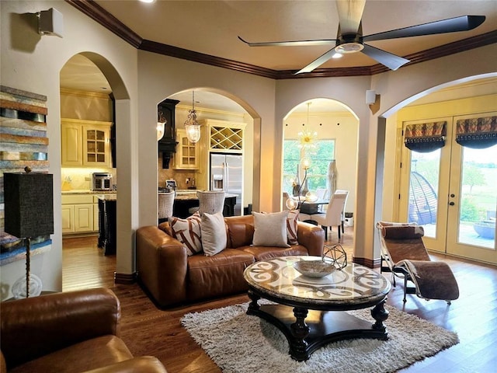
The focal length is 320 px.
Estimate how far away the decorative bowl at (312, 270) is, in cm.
276.8
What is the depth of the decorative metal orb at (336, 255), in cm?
308.4
